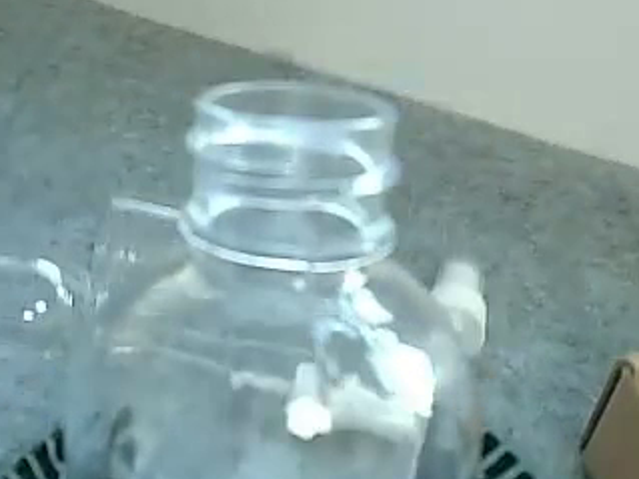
Depth order question: does the point at column 177, row 35 come after the point at column 463, row 223 going away from the camera? Yes or no? yes
Depth order question: does the point at column 1, row 305 come after the point at column 621, row 273 going away from the camera? Yes or no? no
Depth order question: does the point at column 61, row 87 come after the point at column 133, row 245 going away from the camera? Yes or no? yes
What distance separates the point at column 19, row 157 from the camera? 39.4 centimeters
